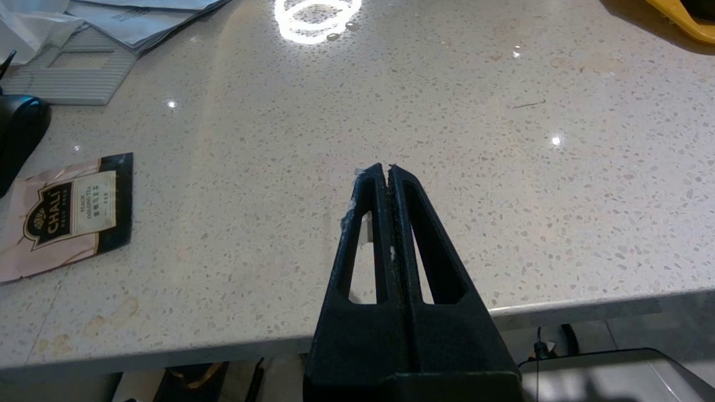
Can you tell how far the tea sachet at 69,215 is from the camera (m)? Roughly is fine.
0.32 metres
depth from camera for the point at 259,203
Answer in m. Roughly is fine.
0.30 metres
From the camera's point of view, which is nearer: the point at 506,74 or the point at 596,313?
the point at 596,313
